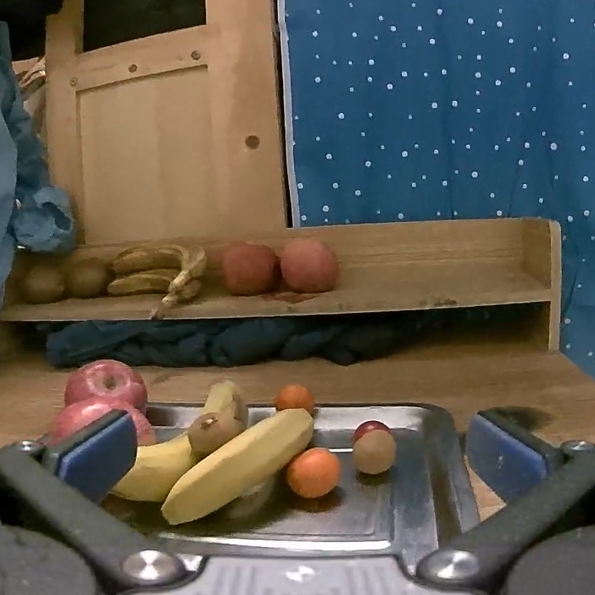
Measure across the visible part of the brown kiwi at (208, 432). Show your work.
True size: about 3.1 cm
Endpoints: (191, 445), (233, 416)
Size in the image = sqrt((233 - 191)^2 + (445 - 416)^2) = 51 px
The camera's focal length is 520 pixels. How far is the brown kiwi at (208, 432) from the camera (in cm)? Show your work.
Depth = focal length * true size / size in the image = 520 * 3.1 / 51 = 31.6 cm
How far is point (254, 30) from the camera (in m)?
0.599
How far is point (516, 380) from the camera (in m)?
0.441
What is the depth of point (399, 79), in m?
0.584
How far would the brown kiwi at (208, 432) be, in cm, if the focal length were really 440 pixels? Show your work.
Depth = focal length * true size / size in the image = 440 * 3.1 / 51 = 26.7 cm
